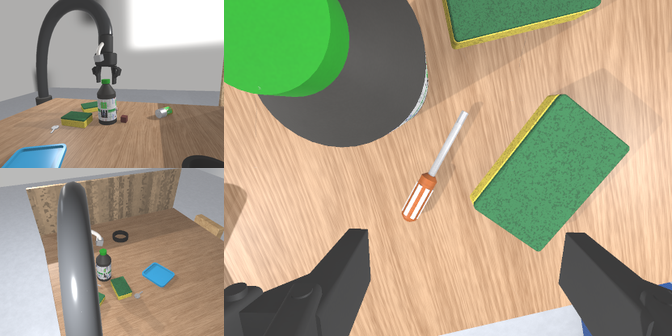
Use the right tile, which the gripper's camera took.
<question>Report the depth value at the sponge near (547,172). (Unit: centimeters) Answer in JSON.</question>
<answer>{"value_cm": 20.0}</answer>
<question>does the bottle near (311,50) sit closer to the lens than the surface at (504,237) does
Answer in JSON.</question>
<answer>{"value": true}</answer>
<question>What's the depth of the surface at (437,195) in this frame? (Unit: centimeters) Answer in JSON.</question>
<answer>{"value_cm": 22.6}</answer>
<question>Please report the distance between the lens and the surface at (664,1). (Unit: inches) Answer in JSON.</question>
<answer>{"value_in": 8.0}</answer>
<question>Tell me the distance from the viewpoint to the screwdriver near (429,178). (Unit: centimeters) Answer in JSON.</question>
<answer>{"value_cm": 20.8}</answer>
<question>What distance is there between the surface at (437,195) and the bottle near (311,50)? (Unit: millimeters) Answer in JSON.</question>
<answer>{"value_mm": 178}</answer>
